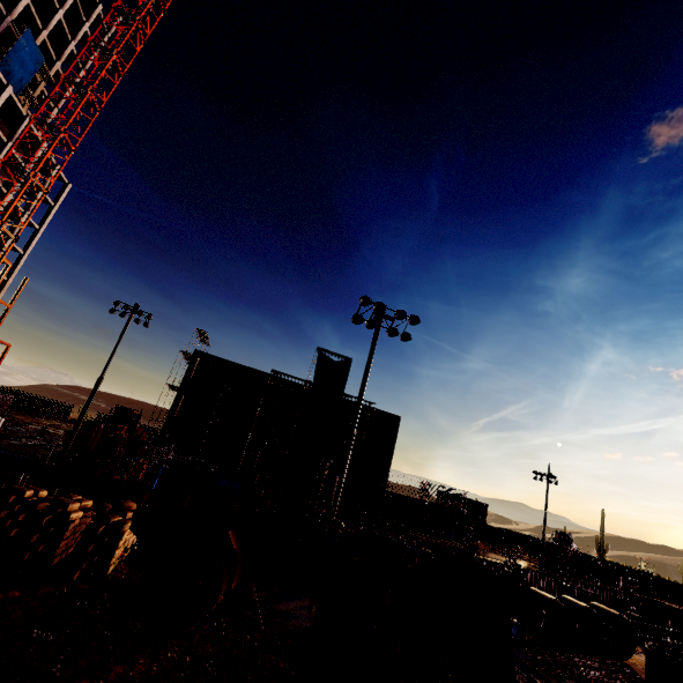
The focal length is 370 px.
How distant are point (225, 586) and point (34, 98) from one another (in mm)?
61103

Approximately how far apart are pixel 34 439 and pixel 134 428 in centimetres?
723

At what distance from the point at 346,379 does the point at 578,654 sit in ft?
93.7

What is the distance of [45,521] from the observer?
9.48m

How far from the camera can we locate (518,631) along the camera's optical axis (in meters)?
14.2

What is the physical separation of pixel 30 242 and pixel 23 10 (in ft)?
86.8

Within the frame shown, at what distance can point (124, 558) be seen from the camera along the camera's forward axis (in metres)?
11.3

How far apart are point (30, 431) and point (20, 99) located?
4080 cm

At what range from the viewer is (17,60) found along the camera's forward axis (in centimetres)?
4088

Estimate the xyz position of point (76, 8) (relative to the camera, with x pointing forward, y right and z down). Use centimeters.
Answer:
(4972, -3551, -4462)

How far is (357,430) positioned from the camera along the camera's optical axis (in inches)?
1633

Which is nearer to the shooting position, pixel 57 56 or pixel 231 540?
pixel 231 540

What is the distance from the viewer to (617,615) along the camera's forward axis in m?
15.7

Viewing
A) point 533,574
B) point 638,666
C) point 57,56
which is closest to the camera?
point 638,666

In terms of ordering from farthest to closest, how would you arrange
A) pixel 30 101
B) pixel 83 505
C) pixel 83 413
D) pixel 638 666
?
pixel 30 101
pixel 83 413
pixel 638 666
pixel 83 505

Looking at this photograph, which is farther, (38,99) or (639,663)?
(38,99)

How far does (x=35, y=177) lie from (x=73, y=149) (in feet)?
18.3

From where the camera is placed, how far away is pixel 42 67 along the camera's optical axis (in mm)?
45451

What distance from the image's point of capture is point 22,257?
161 feet

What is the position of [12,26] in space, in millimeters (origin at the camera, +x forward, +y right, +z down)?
(41141, -36559, -34991)

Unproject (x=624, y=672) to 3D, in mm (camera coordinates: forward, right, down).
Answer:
(13870, 10642, 12433)

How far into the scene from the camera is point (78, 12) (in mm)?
50127

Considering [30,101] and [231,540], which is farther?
[30,101]
